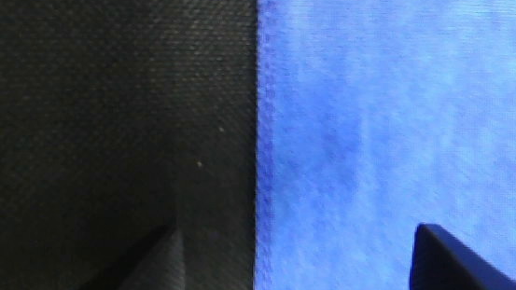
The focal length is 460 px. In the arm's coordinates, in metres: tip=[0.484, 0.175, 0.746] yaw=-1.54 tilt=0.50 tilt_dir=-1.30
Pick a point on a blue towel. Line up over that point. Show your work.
Blue towel: at (427, 62)
Spot straight below the gripper: (262, 226)
Gap right in the picture ≈ 0.064 m
Gap up in the picture ≈ 0.047 m
Picture right, in the arm's axes = (cos(yaw), sin(yaw)) = (cos(-1.54), sin(-1.54)) = (0.031, -1.000)
Picture up, in the arm's axes = (-sin(yaw), cos(yaw)) = (1.000, 0.031)
Move = gap right × picture right + gap up × picture up = 0.064 × (0.031, -1.000) + 0.047 × (1.000, 0.031) = (0.049, -0.063) m
New position = tip + move = (0.484, 0.175) + (0.049, -0.063) = (0.533, 0.112) m
Distance to move = √(0.049² + (-0.063)²) = 0.080 m
Lined up to begin with (within 0.02 m)? 0.080 ≥ 0.02, so no
